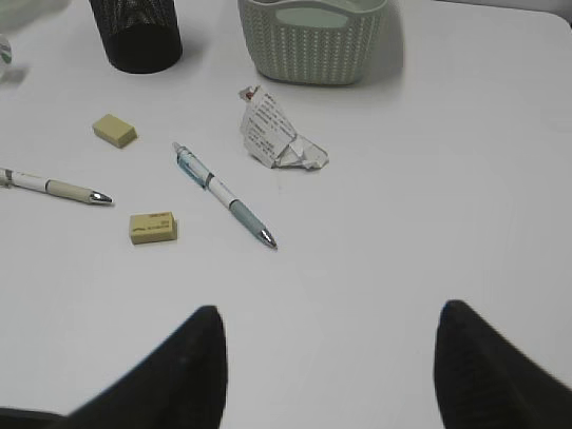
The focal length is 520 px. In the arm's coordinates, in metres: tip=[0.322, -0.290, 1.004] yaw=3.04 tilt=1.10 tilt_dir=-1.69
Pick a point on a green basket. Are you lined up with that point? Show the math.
Green basket: at (311, 40)
Where the gripper would land if lowered straight down: below the image
Offset right in the image ≈ -0.006 m
Offset up in the image ≈ 0.388 m
Image right, in the arm's axes = (cos(yaw), sin(yaw)) = (cos(3.04), sin(3.04)) = (-0.995, 0.101)
Image up, in the arm's axes = (-sin(yaw), cos(yaw)) = (-0.101, -0.995)
Move = offset right × image right + offset up × image up = -0.006 × (-0.995, 0.101) + 0.388 × (-0.101, -0.995) = (-0.033, -0.387) m
Target = tip + move = (0.322, -0.290) + (-0.033, -0.387) = (0.289, -0.677) m
Length of the move = √((-0.033)² + (-0.387)²) = 0.388 m
Lined up (within 0.02 m)? 0.388 ≥ 0.02, so no
